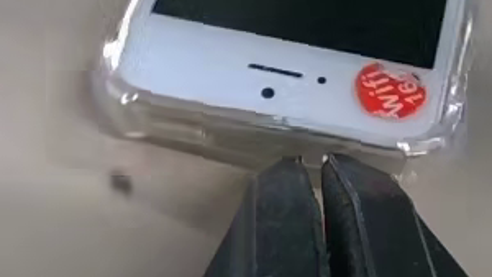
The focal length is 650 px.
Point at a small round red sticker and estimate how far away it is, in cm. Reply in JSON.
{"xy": [391, 92], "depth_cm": 10.8}
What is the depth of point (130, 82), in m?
0.108
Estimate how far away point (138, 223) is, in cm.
10.0
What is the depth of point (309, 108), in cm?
10.5
